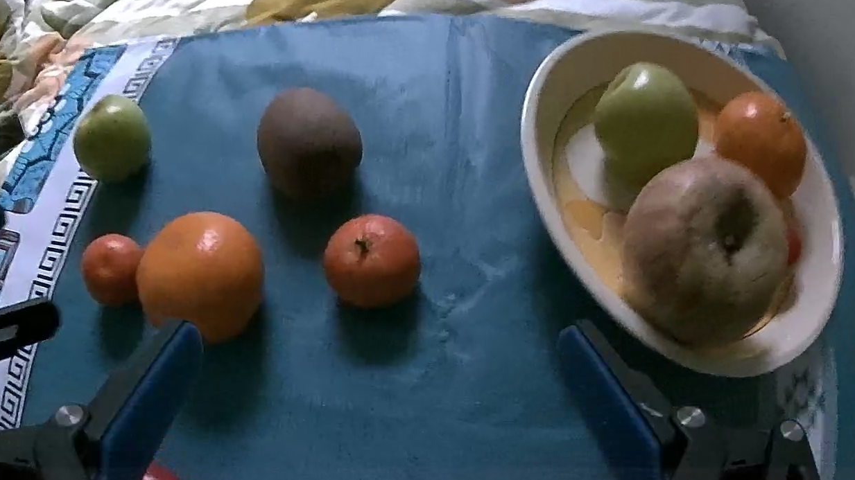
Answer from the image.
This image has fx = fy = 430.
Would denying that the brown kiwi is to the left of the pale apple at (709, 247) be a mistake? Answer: yes
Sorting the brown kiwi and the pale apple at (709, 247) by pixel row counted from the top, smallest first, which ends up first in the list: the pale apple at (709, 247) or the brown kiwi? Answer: the brown kiwi
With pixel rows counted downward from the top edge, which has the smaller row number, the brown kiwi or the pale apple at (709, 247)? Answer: the brown kiwi
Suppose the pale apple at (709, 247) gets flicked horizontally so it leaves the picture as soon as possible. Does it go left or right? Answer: right
